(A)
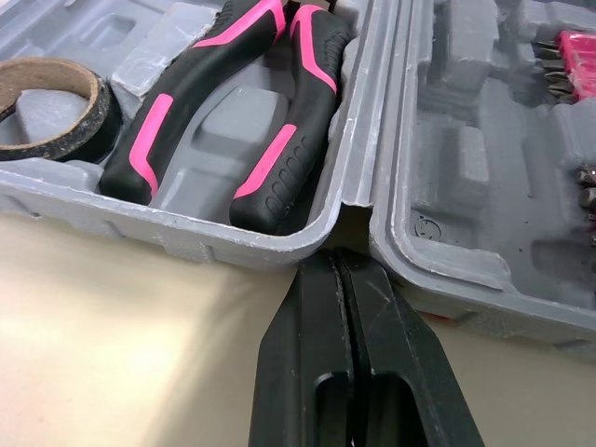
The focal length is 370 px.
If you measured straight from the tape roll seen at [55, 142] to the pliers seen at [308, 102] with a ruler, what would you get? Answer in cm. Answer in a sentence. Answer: It comes to 6.9 cm.
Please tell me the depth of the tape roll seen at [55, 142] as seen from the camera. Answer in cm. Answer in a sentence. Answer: That's 9.2 cm.
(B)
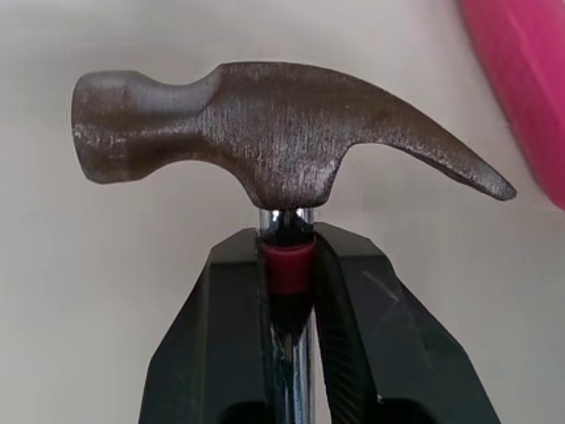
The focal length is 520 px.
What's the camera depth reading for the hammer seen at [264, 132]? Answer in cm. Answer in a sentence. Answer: It's 8.4 cm away.
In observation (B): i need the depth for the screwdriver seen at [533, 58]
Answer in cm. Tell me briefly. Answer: 14.0 cm from the camera.
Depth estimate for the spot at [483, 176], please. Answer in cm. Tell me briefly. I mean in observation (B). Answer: Close to 8.8 cm.
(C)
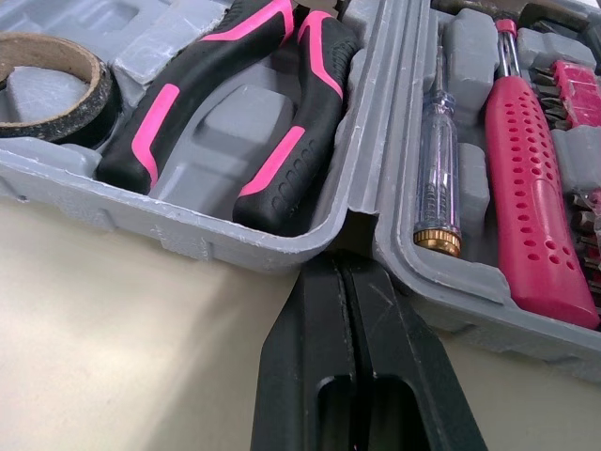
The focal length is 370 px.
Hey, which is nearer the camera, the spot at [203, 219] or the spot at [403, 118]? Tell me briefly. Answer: The spot at [203, 219], it seems.
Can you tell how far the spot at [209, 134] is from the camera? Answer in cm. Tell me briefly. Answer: Somewhere near 10.9 cm.
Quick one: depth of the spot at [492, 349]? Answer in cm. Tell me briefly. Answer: Roughly 9.1 cm from the viewpoint.
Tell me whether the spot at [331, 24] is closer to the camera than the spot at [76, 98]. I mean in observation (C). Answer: No
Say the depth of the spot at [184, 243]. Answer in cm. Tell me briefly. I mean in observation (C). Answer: Looks like 8.6 cm.
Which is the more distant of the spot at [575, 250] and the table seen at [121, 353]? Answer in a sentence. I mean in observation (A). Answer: The spot at [575, 250] is farther.
